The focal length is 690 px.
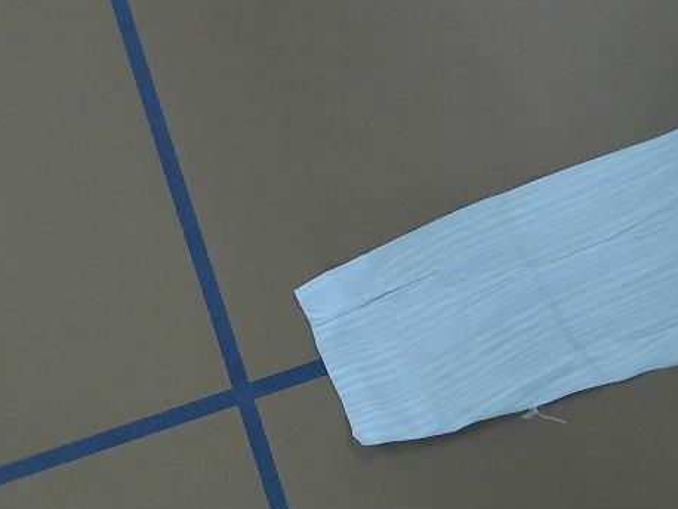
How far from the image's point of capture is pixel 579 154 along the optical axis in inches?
16.42

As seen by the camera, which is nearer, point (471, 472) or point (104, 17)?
point (471, 472)

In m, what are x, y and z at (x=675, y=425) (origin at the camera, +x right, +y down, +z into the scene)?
(0.191, 0.097, 0.390)

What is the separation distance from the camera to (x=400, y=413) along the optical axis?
15.15 inches

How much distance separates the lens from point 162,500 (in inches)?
14.84

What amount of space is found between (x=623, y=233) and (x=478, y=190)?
88 mm

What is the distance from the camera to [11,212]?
15.91 inches

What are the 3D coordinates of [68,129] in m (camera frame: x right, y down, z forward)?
(-0.162, -0.075, 0.414)

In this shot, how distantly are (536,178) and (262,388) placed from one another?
0.203 meters

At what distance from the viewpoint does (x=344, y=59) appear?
16.74 inches

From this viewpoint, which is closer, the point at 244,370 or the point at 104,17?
the point at 244,370

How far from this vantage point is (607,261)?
404 millimetres

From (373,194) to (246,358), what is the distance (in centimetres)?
12.2

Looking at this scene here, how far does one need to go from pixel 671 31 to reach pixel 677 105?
0.156 ft

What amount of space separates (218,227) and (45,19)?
0.557ft

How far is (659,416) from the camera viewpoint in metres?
0.391

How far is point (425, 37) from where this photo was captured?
428mm

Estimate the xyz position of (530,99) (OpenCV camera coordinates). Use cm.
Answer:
(11.6, -9.3, 42.3)

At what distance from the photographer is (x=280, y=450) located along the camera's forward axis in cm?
38.3

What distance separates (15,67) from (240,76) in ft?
0.450
